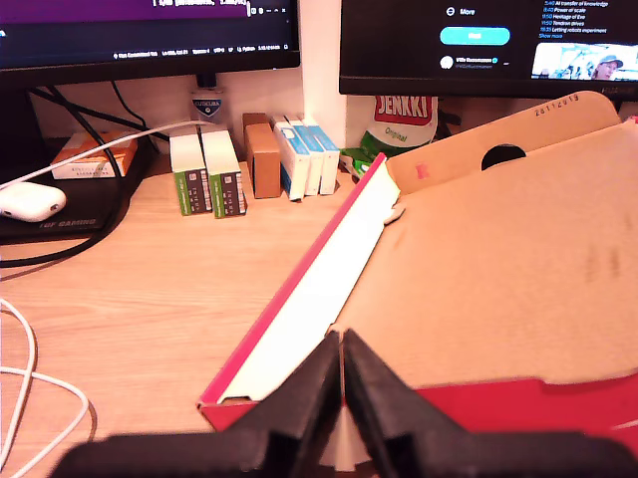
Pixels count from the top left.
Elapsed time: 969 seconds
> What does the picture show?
A wooden desk with an open cardboard box, several small boxes, cables and two monitors, seen past a dark gripper.
> Looking at this photo, what's the depth of point (175, 268)?
about 15.1 inches
> quick q: the white earbud case at (32, 202) farther from cam than point (348, 130)? (yes/no)
no
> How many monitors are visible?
There are two monitors visible.
> Depth comparison between point (109, 384) and point (387, 435): which is farther?
point (109, 384)
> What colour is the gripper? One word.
Black
> Would point (260, 286) be more than 7 inches from the camera in this shot? (yes/no)
yes
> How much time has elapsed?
The elapsed time is 969 seconds.
